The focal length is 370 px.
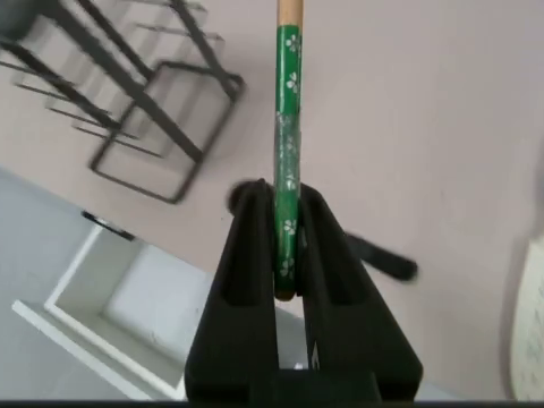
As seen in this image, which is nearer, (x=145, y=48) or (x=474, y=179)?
(x=474, y=179)

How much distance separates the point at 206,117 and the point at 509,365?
1.034 ft

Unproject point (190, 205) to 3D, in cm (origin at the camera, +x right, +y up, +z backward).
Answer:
(-7.5, -0.2, -33.6)

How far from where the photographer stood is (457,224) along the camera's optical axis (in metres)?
0.28

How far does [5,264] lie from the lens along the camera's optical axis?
4.239ft

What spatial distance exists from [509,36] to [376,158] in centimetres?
17.0

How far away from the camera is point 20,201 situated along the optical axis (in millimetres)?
1337

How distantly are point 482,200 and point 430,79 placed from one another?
122mm

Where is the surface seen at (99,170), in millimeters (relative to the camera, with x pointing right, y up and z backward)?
(-179, 34, -372)

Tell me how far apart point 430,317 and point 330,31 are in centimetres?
29.4

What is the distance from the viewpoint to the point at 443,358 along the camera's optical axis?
251 millimetres

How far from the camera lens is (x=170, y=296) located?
0.73 m

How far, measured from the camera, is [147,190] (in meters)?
0.35

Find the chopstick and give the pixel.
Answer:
(287, 135)

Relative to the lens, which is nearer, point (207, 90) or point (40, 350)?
point (207, 90)

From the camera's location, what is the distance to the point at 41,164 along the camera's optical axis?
398mm

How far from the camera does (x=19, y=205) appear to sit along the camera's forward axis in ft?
4.37

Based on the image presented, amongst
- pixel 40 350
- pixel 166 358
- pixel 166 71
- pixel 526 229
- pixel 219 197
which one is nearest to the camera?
pixel 526 229
